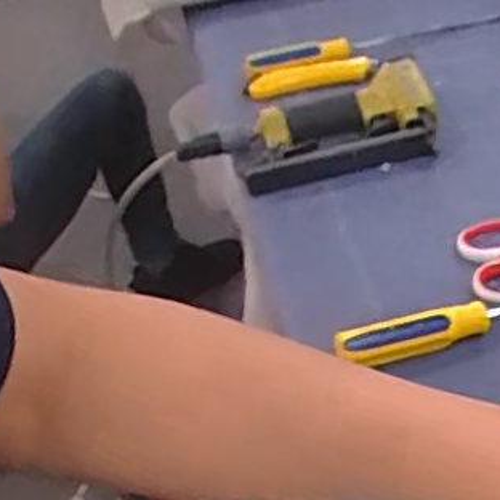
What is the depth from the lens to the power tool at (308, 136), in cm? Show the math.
Edges: (179, 158), (433, 95)
Physical span across the line of sight ≈ 25.1 cm
Apparent span = √((433 - 179)² + (158 - 95)²) = 262 px
Focal length ≈ 900 px
Depth = focal length × physical span / apparent span = 900 × 25.1 / 262 = 86.2 cm
